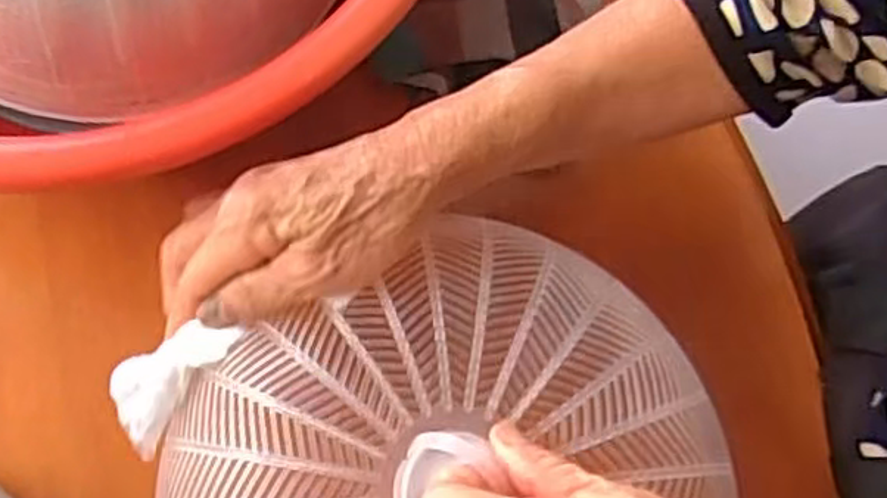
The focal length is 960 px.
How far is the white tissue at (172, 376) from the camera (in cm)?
37.7
